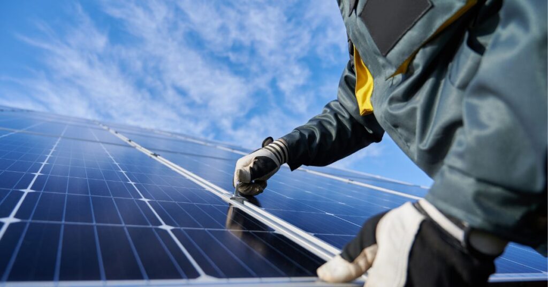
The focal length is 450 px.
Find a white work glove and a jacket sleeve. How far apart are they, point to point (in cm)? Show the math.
White work glove: pixel (259, 167), depth: about 102.7 cm
Jacket sleeve: pixel (333, 129), depth: about 106.3 cm
Difference in the image plane: about 19.2 cm
Depth difference = 106.3 - 102.7 = 3.6 cm
Distance = sqrt(difference in the image plane^2 + depth difference^2) = sqrt(19.2^2 + 3.6^2) = 19.5 cm
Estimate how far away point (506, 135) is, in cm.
50.0
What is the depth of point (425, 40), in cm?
66.0
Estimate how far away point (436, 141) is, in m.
0.637
